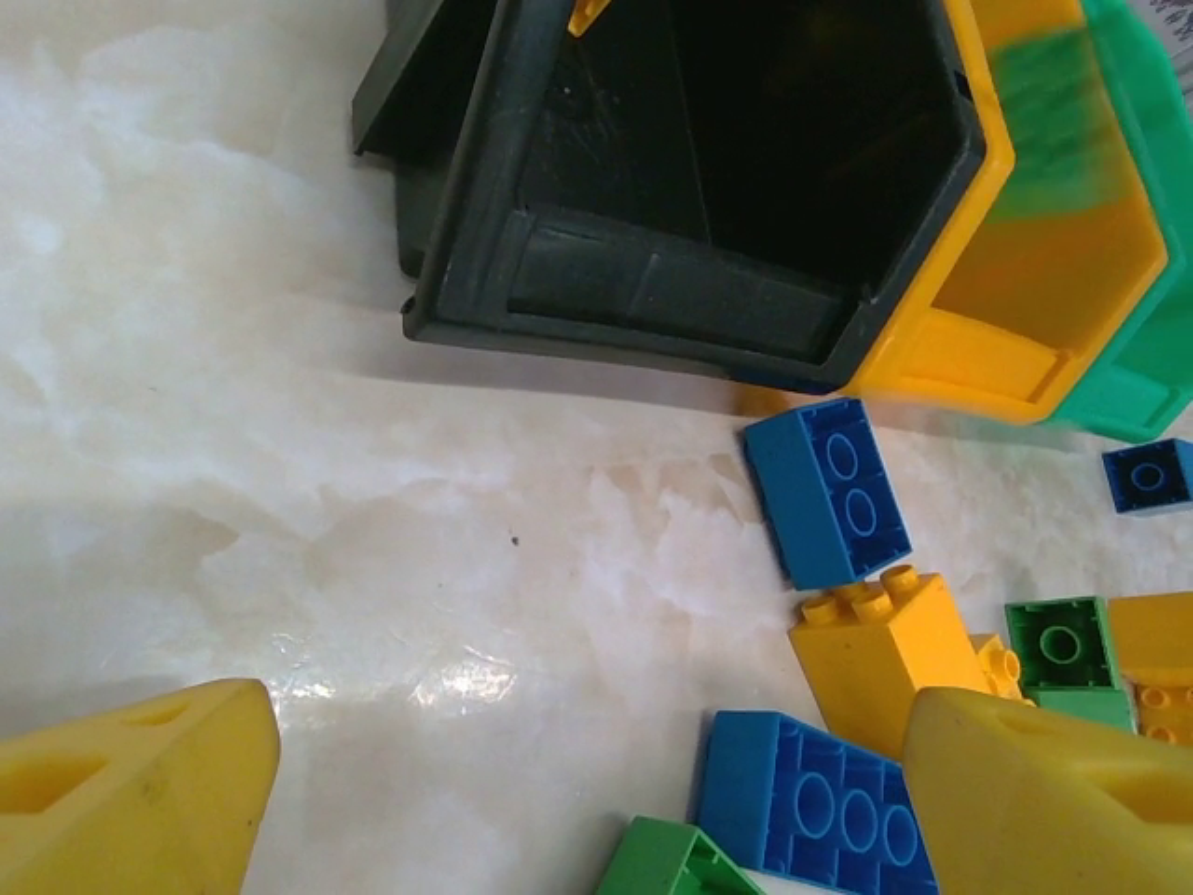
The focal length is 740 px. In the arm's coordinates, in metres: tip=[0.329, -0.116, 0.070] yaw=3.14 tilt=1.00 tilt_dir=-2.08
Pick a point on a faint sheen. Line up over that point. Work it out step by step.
Faint sheen: pixel (448, 681)
Where the gripper would land: (408, 724)
Offset right in the picture: about 0.008 m
Offset up in the picture: about 0.009 m
Picture right, in the arm's axes = (cos(yaw), sin(yaw)) = (cos(3.14), sin(3.14)) = (-1.000, 0.002)
Picture up, in the arm's axes = (-sin(yaw), cos(yaw)) = (-0.002, -1.000)
Move = offset right * picture right + offset up * picture up = 0.008 * (-1.000, 0.002) + 0.009 * (-0.002, -1.000) = (-0.008, -0.009) m
Goal = tip + move = (0.329, -0.116) + (-0.008, -0.009) = (0.321, -0.125) m
Length of the move = sqrt((-0.008)^2 + (-0.009)^2) = 0.012 m
Lined up to begin with (within 0.02 m)? 0.012 < 0.02, so yes
